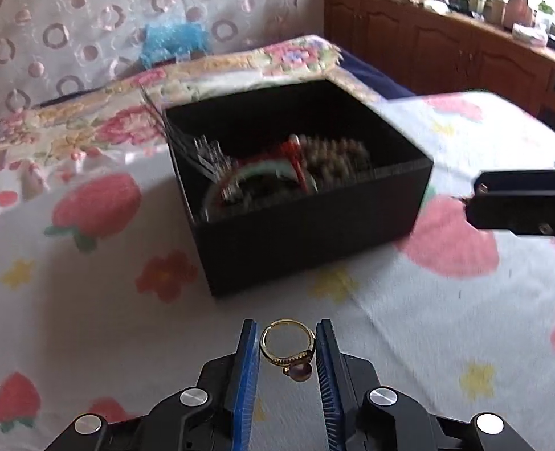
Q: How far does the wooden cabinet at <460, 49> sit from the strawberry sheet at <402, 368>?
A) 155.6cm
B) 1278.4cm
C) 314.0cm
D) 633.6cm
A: A)
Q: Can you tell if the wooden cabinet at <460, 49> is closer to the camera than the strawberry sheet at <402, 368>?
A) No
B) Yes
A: A)
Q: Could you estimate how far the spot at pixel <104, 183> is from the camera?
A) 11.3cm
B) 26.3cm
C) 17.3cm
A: B)
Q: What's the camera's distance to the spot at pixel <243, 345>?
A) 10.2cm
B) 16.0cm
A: A)
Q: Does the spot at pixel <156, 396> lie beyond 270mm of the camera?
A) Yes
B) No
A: B)
